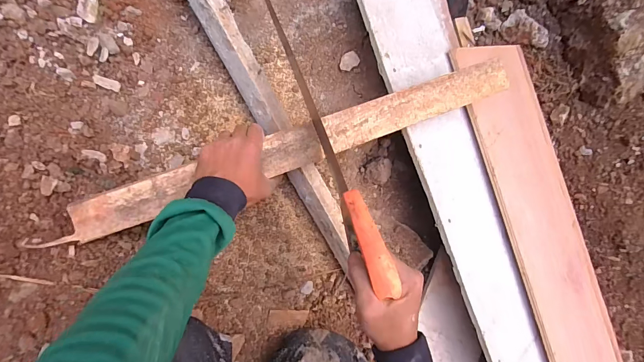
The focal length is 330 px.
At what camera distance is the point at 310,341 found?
50.1 cm

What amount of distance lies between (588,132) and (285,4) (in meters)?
0.76

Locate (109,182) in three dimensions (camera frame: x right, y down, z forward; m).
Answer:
(-0.317, 0.002, 0.494)

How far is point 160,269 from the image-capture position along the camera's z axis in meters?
0.30

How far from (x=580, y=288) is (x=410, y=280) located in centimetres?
65.9

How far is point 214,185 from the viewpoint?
0.41 meters

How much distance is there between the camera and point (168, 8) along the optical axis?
53.1 centimetres

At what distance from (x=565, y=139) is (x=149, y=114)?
0.91 m

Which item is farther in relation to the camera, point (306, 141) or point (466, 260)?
point (466, 260)

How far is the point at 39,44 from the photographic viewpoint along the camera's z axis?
470 millimetres

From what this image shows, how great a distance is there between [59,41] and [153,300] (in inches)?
17.23

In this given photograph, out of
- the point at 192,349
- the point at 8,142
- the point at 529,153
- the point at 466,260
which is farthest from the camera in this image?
the point at 529,153

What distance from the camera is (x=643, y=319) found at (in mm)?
797

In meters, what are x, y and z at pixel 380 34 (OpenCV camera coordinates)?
(0.097, -0.242, 0.544)

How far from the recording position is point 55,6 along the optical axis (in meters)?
0.49

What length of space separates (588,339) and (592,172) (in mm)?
382

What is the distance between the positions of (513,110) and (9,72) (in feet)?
2.83

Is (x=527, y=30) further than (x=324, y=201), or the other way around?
(x=527, y=30)

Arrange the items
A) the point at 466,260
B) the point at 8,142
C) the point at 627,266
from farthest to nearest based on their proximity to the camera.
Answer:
1. the point at 627,266
2. the point at 466,260
3. the point at 8,142

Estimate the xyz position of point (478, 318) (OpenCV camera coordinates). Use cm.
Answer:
(27.4, 24.2, 58.0)

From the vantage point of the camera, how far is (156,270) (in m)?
0.30

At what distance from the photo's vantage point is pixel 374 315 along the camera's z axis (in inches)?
13.23

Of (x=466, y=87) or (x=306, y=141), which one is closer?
(x=306, y=141)
